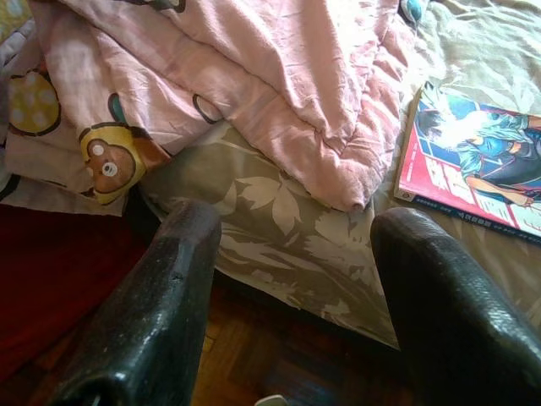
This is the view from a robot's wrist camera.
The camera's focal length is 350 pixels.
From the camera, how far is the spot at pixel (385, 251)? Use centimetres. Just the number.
9.4
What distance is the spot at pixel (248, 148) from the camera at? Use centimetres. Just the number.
36.9
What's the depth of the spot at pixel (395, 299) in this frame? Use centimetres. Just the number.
9.1
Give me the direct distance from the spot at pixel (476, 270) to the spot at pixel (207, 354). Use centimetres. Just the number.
70.6
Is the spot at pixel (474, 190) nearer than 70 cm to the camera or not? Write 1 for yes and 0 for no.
1
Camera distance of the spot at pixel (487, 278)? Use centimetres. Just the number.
6.3
